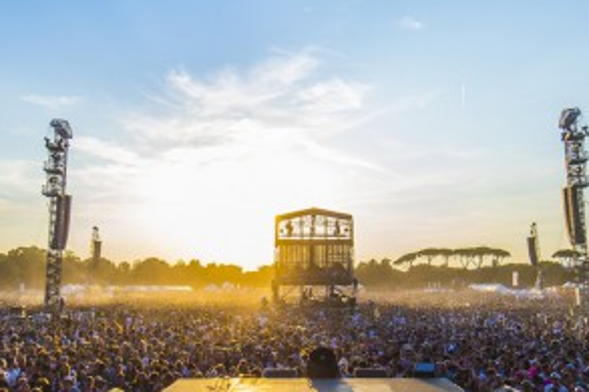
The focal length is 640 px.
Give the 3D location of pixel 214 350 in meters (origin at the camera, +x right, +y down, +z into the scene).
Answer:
(-2.93, 5.58, 22.99)

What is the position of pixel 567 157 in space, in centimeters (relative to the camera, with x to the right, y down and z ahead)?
(2314, -320, 5502)

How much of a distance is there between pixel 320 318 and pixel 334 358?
33.1m

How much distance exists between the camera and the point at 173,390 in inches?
460

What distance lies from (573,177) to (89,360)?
46288 mm

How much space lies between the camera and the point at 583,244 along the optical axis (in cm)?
5355

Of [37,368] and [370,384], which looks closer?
[370,384]

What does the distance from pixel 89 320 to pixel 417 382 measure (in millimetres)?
29429

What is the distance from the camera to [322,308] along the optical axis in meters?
57.2

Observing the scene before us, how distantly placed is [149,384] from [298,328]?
17.9 meters

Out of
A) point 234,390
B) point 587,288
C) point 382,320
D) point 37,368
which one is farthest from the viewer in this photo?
point 587,288

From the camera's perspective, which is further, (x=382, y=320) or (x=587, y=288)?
(x=587, y=288)

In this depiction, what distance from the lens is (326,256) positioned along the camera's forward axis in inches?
2741

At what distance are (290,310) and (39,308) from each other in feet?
67.8

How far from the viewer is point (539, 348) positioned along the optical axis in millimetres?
23096

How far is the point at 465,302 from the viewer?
247 feet

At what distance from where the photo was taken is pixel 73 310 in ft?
157

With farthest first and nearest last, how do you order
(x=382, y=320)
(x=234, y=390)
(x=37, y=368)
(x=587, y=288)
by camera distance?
(x=587, y=288)
(x=382, y=320)
(x=37, y=368)
(x=234, y=390)

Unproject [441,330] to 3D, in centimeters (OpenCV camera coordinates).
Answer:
(737, 685, 3282)

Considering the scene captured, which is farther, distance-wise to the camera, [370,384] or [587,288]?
[587,288]

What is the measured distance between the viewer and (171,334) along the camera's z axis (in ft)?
94.4

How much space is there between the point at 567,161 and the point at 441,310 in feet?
54.7

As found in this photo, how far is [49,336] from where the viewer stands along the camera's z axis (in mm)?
28163
